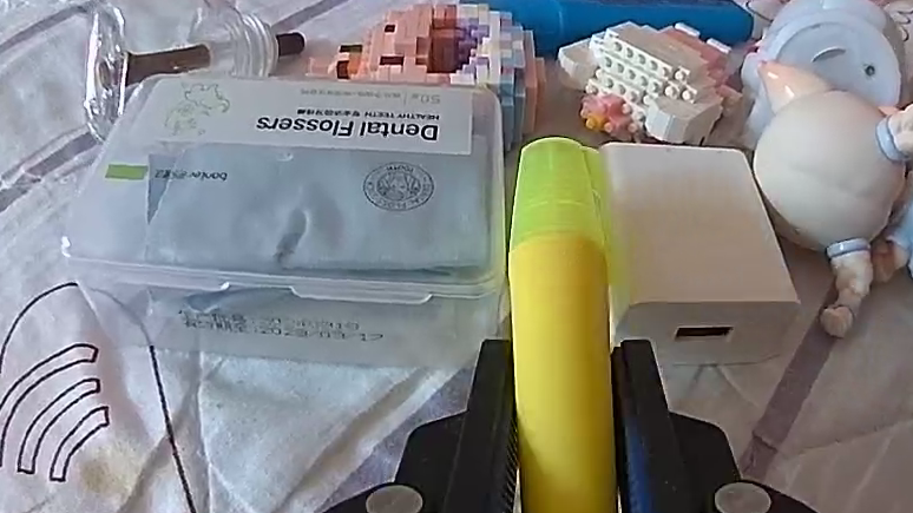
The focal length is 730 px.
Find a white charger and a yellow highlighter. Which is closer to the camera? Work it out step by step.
White charger: at (698, 243), depth ≈ 15.0 cm
Yellow highlighter: at (563, 343), depth ≈ 9.7 cm
Comparison: 9.7 < 15.0
Answer: yellow highlighter
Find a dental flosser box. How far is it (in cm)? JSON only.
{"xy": [291, 190], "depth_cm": 13.1}
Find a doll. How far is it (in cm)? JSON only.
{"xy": [858, 190], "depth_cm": 15.6}
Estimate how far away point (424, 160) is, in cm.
14.1
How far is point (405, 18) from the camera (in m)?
0.19
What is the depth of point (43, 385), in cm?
11.9
